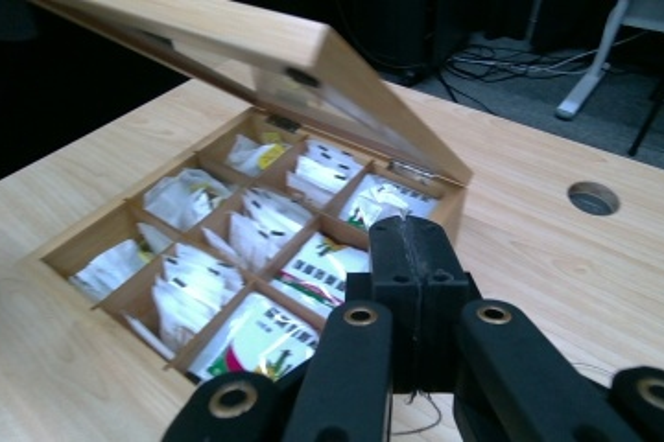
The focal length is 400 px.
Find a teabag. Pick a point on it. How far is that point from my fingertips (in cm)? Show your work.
Where the fingertips would meet: at (401, 244), depth: about 11.2 cm
Teabag: at (308, 280), depth: about 26.3 cm
Forward = object depth - fingertip depth = 26.3 - 11.2 = 15.1 cm
Right of the fingertips: about -4.9 cm
Down from the fingertips: about 3.3 cm
Distance = sqrt(forward^2 + right^2 + down^2) = sqrt(15.1^2 + (-4.9)^2 + 3.3^2) = 16.2 cm
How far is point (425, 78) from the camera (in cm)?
184.5
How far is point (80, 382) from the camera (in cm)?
28.8
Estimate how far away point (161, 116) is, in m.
0.518
